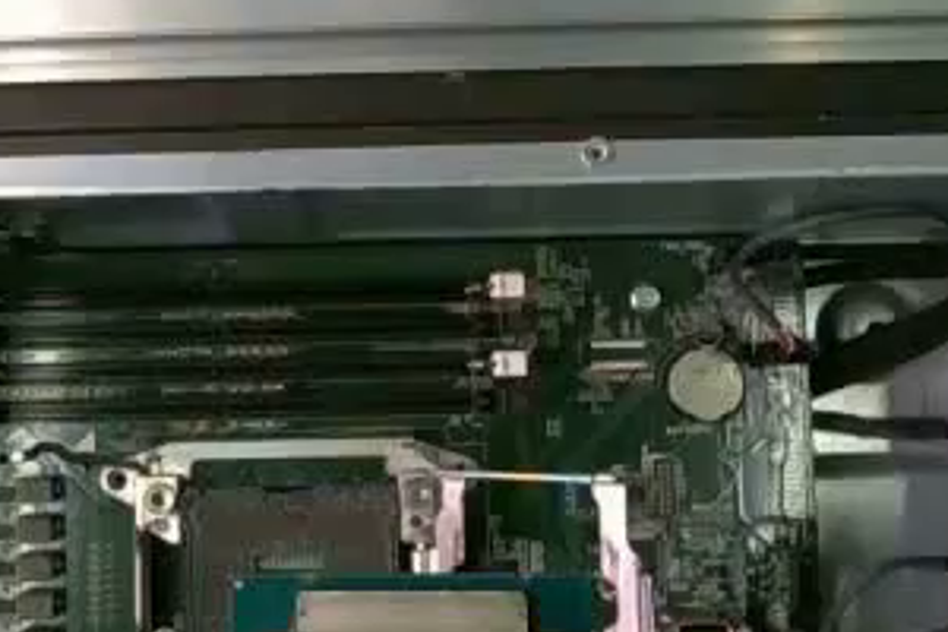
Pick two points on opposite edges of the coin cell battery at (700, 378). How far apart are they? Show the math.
Real span ≈ 2.1 cm
Opposite edges: (679, 357), (735, 412)
Span in the image = sqrt((735 - 679)^2 + (412 - 357)^2) = 78 px
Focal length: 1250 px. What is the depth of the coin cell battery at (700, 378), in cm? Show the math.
Distance from the camera = focal length * real span / span in the image = 1250 * 2.1 / 78 = 33.7 cm
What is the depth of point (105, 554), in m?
0.341
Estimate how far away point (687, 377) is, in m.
0.337
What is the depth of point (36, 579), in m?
0.335
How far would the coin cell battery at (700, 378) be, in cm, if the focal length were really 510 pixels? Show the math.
Distance from the camera = focal length * real span / span in the image = 510 * 2.1 / 78 = 13.7 cm
